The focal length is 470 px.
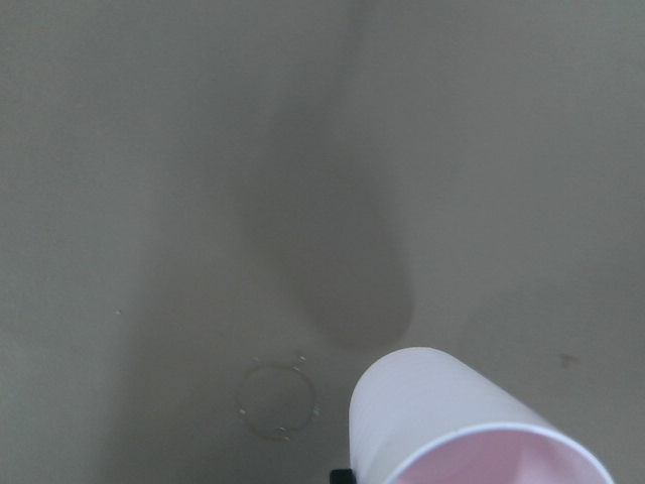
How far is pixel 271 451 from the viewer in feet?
0.869

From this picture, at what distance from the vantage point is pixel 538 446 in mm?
167

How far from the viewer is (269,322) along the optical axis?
257 mm

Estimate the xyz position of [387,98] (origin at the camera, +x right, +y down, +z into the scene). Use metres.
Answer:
(0.033, -0.076, 0.242)

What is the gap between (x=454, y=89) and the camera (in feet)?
0.789

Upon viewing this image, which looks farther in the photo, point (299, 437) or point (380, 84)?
point (299, 437)

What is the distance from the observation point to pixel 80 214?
0.255 m

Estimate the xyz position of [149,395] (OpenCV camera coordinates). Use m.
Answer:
(-0.098, 0.085, 0.265)

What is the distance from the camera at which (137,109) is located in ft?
0.815

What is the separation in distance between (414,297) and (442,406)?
0.378 ft

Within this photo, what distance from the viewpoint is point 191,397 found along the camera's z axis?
0.264m

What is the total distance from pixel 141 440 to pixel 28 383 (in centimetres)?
7.2

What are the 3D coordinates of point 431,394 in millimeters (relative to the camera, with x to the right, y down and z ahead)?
(35, 48, 150)

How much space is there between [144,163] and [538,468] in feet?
0.746

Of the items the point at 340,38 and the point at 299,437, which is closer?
the point at 340,38

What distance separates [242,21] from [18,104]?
0.128 meters

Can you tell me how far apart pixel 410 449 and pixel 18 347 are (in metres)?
0.241

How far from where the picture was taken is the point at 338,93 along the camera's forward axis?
24.3 centimetres

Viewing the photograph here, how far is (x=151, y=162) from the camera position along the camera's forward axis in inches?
9.88

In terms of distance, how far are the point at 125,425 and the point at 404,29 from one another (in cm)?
26.4
